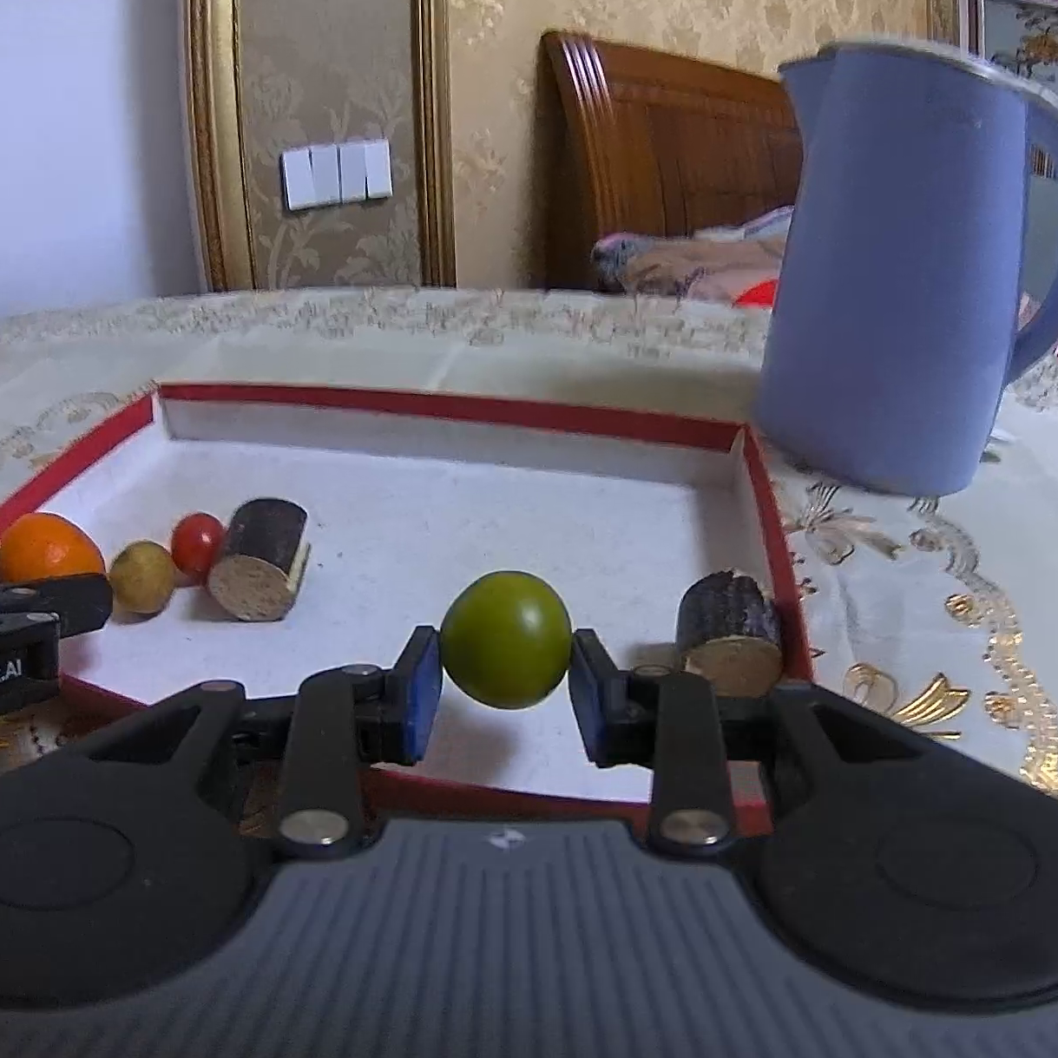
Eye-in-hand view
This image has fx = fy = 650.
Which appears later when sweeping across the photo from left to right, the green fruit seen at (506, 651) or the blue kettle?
the blue kettle
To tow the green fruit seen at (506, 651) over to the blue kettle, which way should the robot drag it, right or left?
right
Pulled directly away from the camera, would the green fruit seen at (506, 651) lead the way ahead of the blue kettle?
no
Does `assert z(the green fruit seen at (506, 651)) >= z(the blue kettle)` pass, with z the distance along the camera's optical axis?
no
